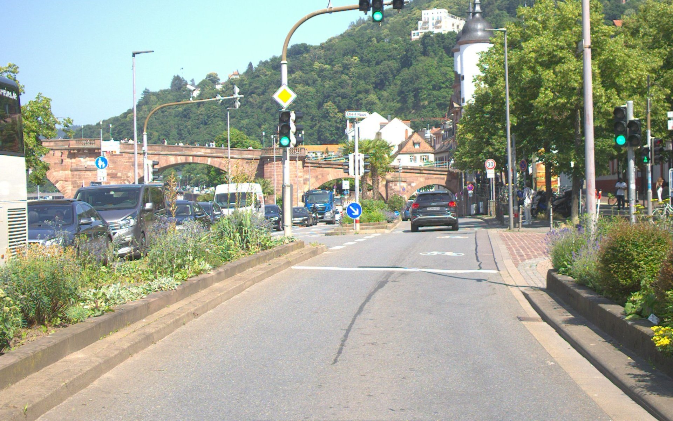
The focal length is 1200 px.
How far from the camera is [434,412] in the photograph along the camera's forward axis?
8.12 meters

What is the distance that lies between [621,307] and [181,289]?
5.12m

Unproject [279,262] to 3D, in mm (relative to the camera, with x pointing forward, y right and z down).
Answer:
(21174, -957, 986)

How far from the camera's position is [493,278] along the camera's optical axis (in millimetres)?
19586

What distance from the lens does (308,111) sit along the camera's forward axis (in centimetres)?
2743

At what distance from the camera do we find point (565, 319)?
528 inches

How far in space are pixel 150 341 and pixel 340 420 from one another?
3427 millimetres

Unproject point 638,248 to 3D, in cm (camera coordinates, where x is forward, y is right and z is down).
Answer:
(1191, 302, 41)

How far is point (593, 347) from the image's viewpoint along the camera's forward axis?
1114cm

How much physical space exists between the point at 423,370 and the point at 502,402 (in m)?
1.63

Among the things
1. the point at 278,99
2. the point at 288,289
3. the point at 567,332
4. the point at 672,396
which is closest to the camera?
the point at 672,396

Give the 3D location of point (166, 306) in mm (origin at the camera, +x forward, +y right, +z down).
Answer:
(13012, -1816, 1079)

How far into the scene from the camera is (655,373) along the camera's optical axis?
30.6ft

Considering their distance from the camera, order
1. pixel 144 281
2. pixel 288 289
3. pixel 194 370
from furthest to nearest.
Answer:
pixel 288 289, pixel 144 281, pixel 194 370

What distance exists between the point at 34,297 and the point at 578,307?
6.48 m

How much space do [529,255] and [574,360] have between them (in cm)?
1459

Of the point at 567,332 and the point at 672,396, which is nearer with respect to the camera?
the point at 672,396

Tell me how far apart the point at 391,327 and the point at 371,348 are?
1721 mm

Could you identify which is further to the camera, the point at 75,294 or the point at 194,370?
the point at 75,294

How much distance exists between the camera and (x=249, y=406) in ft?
27.5

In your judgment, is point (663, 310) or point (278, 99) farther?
point (278, 99)

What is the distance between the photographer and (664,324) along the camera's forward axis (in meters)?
10.4

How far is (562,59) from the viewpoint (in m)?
43.5
